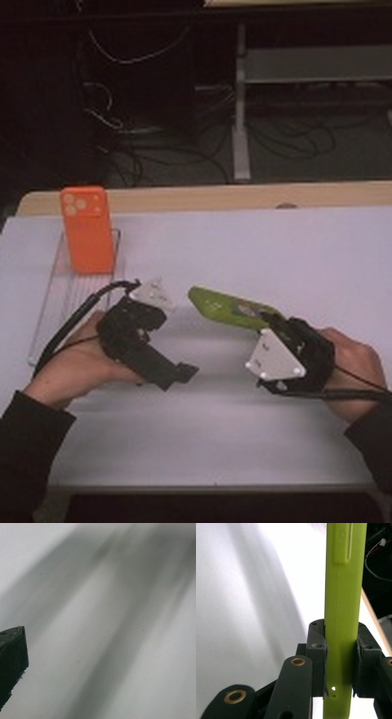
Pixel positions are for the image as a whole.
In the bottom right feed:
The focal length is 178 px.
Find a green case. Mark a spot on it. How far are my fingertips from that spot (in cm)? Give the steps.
Where the fingertips would meet: pixel (332, 634), depth ~ 11.2 cm
Green case: pixel (342, 604), depth ~ 7.9 cm
Ahead = object depth - fingertip depth = 7.9 - 11.2 = -3.3 cm
Right of the fingertips ~ 0.2 cm
Down from the fingertips ~ -1.5 cm
Total distance = sqrt(ahead**2 + right**2 + down**2) = sqrt((-3.3)**2 + 0.2**2 + (-1.5)**2) = 3.6 cm
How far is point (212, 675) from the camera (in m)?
0.12
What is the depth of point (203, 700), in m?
0.11
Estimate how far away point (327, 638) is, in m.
0.08
